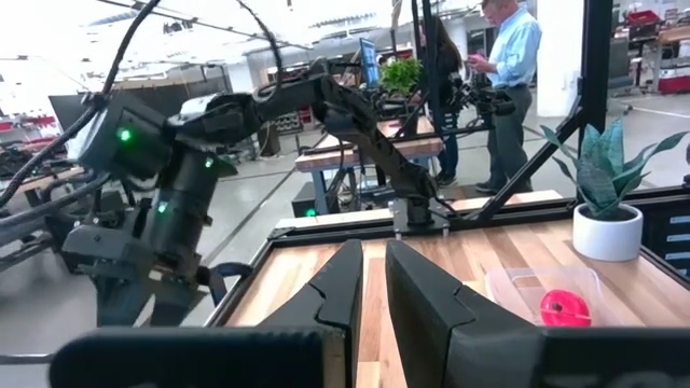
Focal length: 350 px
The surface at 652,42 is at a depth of 4.45 meters.
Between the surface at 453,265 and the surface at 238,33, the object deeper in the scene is the surface at 238,33.
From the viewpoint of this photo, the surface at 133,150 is 0.32 meters away.
